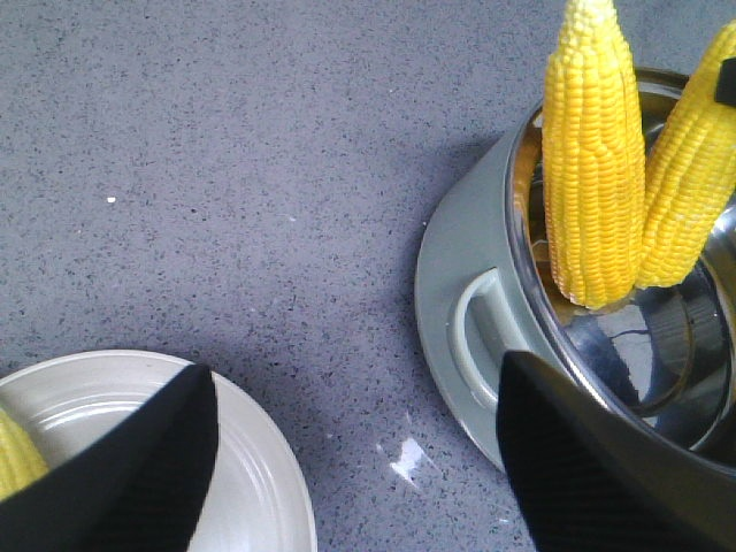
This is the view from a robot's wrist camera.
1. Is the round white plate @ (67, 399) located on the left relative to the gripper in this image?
yes
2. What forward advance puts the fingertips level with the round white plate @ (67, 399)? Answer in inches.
about 5.7 inches
